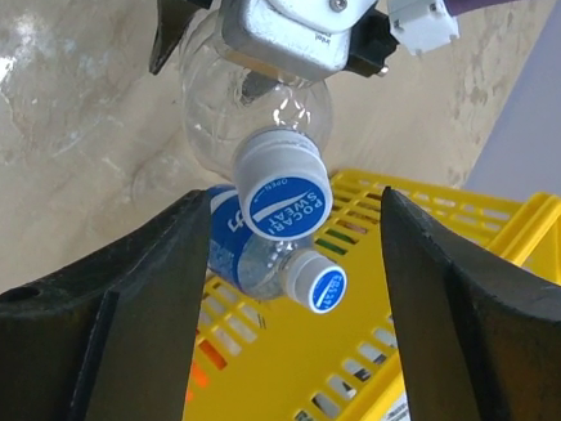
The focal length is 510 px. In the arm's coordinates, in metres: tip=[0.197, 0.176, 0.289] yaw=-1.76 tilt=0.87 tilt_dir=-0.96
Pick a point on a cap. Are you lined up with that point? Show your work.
Cap: pixel (281, 177)
Where the gripper would land if lowered straight down: (266, 187)
Error right in the picture ≈ 0.005 m
Error up in the picture ≈ 0.003 m
Picture right, in the arm's axes = (cos(yaw), sin(yaw)) = (cos(-1.76), sin(-1.76)) = (-0.188, -0.982)
Picture up, in the arm's axes = (-sin(yaw), cos(yaw)) = (0.982, -0.188)
Move = error right × picture right + error up × picture up = 0.005 × (-0.188, -0.982) + 0.003 × (0.982, -0.188) = (0.002, -0.005) m
Target = tip + move = (0.197, 0.176) + (0.002, -0.005) = (0.199, 0.171) m
Length of the move = √(0.002² + (-0.005)²) = 0.005 m
Lined up (within 0.02 m)? 0.005 < 0.02, so yes
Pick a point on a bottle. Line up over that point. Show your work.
Bottle: pixel (257, 129)
Where the gripper would land if lowered straight down: (266, 187)
Error right in the picture ≈ 0.017 m
Error up in the picture ≈ 0.009 m
Picture right, in the arm's axes = (cos(yaw), sin(yaw)) = (cos(-1.76), sin(-1.76)) = (-0.188, -0.982)
Picture up, in the arm's axes = (-sin(yaw), cos(yaw)) = (0.982, -0.188)
Move = error right × picture right + error up × picture up = 0.017 × (-0.188, -0.982) + 0.009 × (0.982, -0.188) = (0.006, -0.018) m
Target = tip + move = (0.197, 0.176) + (0.006, -0.018) = (0.203, 0.158) m
Length of the move = √(0.006² + (-0.018)²) = 0.019 m
Lined up before the move (within 0.02 m)? 0.019 < 0.02, so yes
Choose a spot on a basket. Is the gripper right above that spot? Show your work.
Basket: pixel (283, 374)
Where the gripper would land if lowered straight down: (266, 187)
Error right in the picture ≈ 0.093 m
Error up in the picture ≈ -0.204 m
Picture right, in the arm's axes = (cos(yaw), sin(yaw)) = (cos(-1.76), sin(-1.76)) = (-0.188, -0.982)
Picture up, in the arm's axes = (-sin(yaw), cos(yaw)) = (0.982, -0.188)
Move = error right × picture right + error up × picture up = 0.093 × (-0.188, -0.982) + (-0.204) × (0.982, -0.188) = (-0.218, -0.053) m
Target = tip + move = (0.197, 0.176) + (-0.218, -0.053) = (-0.021, 0.123) m
Length of the move = √((-0.218)² + (-0.053)²) = 0.224 m
Lined up (within 0.02 m)? 0.224 ≥ 0.02, so no
